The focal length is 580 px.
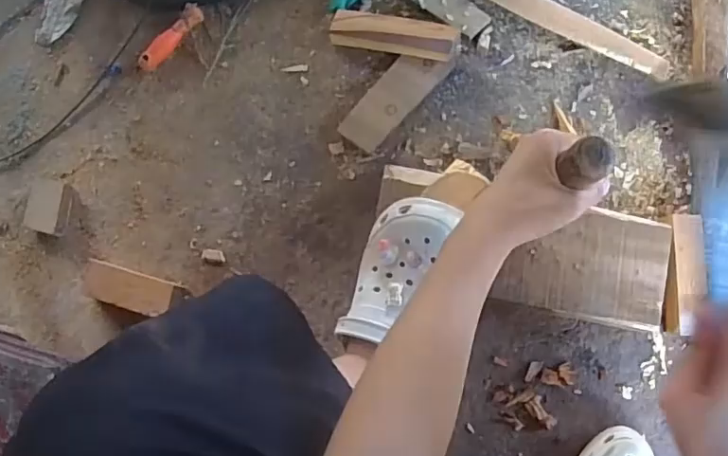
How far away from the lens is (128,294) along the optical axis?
64.8 centimetres

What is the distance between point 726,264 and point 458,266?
495mm

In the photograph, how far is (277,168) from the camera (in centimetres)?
71.2

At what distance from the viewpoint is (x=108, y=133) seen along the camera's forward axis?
0.743 m

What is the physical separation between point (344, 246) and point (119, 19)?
0.486 metres

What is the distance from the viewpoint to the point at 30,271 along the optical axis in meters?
0.714

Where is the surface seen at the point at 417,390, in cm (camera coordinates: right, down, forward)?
(2.9, 9.1, 31.8)

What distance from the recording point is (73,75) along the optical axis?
76.5cm

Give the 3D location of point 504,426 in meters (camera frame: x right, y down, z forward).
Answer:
(0.159, 0.227, 0.627)

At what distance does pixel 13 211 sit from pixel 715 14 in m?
1.017

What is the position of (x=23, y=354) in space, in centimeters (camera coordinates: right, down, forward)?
(-28.1, 8.4, 40.7)

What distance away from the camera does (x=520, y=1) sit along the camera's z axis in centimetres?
72.4

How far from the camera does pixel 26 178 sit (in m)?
0.740

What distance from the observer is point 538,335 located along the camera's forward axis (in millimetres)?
644

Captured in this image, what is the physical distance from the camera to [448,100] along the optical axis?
2.338ft
